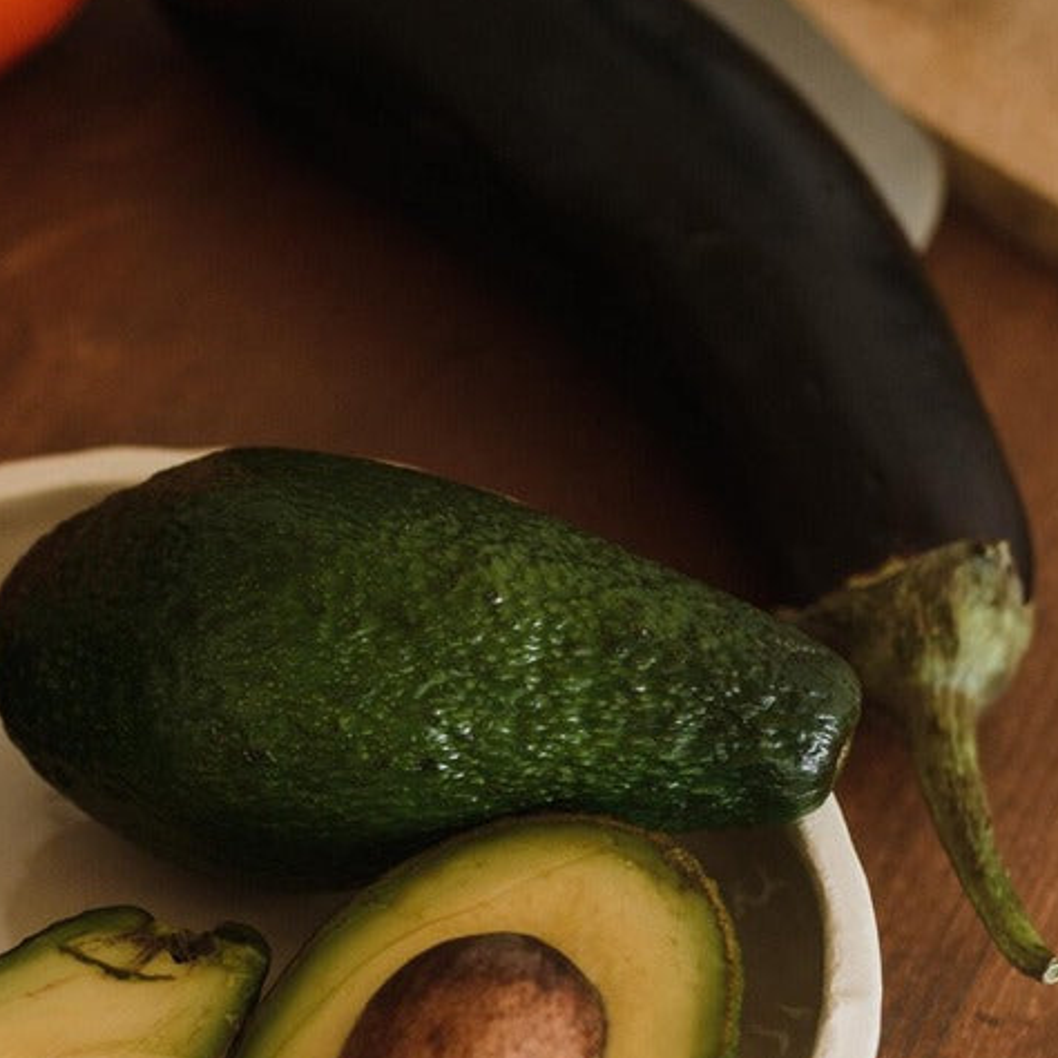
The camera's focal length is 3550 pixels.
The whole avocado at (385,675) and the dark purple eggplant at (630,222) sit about 14.0 centimetres from each other.
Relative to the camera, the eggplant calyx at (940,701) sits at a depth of 50.4 centimetres.
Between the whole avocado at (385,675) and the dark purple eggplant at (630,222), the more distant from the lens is the dark purple eggplant.
